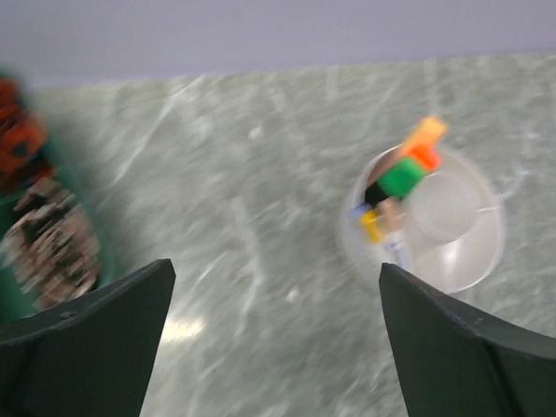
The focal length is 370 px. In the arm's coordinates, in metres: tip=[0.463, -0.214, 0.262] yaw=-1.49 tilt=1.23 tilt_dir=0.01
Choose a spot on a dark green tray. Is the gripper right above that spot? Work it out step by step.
Dark green tray: at (8, 296)
Where the gripper would land: (240, 322)
Gap right in the picture ≈ -0.193 m
Gap up in the picture ≈ 0.011 m
Picture right, in the arm's axes = (cos(yaw), sin(yaw)) = (cos(-1.49), sin(-1.49)) = (0.081, -0.997)
Picture up, in the arm's axes = (-sin(yaw), cos(yaw)) = (0.997, 0.081)
Move = gap right × picture right + gap up × picture up = -0.193 × (0.081, -0.997) + 0.011 × (0.997, 0.081) = (-0.005, 0.193) m
Target = tip + move = (0.463, -0.214) + (-0.005, 0.193) = (0.458, -0.021) m
Length of the move = √((-0.005)² + 0.193²) = 0.193 m
Lined up (within 0.02 m)? 0.193 ≥ 0.02, so no
